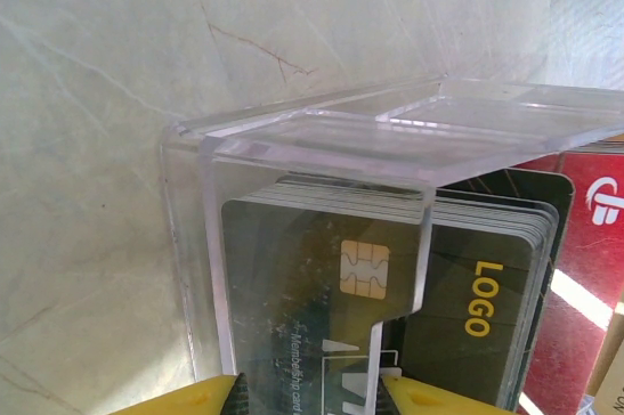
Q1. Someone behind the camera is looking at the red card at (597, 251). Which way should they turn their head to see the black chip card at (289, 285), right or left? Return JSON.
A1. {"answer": "left"}

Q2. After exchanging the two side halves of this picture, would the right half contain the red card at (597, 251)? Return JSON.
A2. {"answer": "no"}

